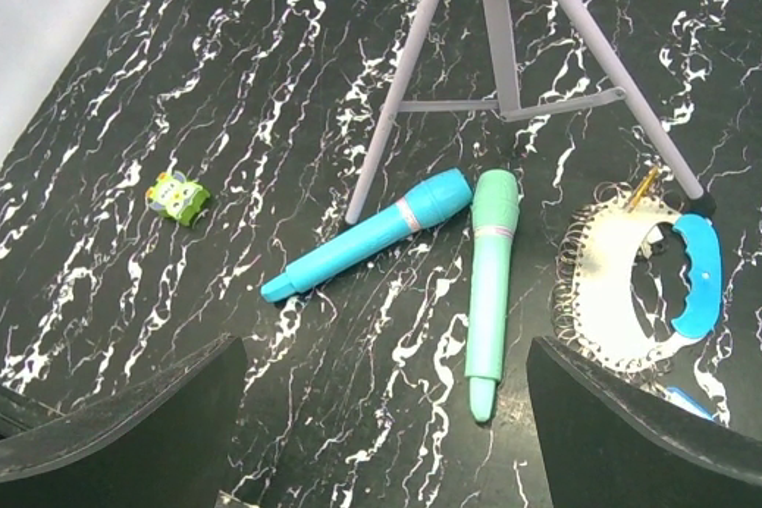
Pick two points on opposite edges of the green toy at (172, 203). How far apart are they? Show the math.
Physical size ≈ 5.0 cm
Edge pixels: (165, 216), (187, 180)
Size in the image = √((187 - 165)² + (216 - 180)²) = 42 px
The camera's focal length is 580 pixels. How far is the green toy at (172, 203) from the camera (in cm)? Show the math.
Distance = focal length × physical size / size in the image = 580 × 5.0 / 42 = 69.0 cm
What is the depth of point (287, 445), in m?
0.54
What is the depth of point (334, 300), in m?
0.59
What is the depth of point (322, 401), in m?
0.55
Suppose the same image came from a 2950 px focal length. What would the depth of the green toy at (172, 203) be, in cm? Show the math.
Distance = focal length × physical size / size in the image = 2950 × 5.0 / 42 = 351.2 cm
